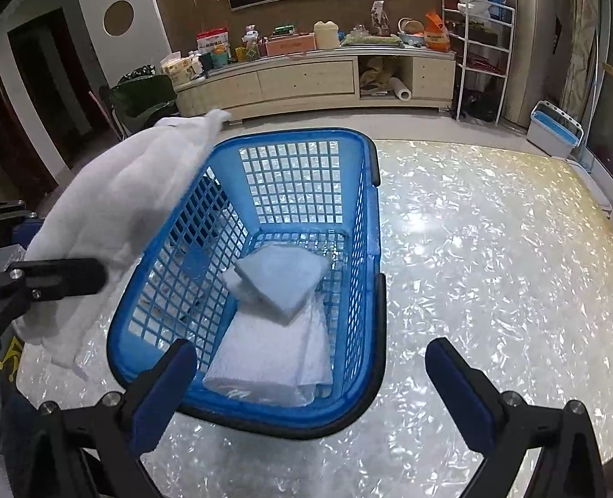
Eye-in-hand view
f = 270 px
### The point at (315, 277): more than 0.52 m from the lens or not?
No.

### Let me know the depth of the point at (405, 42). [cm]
Approximately 115.3 cm.

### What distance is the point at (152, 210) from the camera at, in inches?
Approximately 4.3 in.

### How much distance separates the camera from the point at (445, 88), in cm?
Approximately 127.8 cm.

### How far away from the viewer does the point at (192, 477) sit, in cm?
Approximately 19.4 cm.

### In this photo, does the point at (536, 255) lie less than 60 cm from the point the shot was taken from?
Yes.

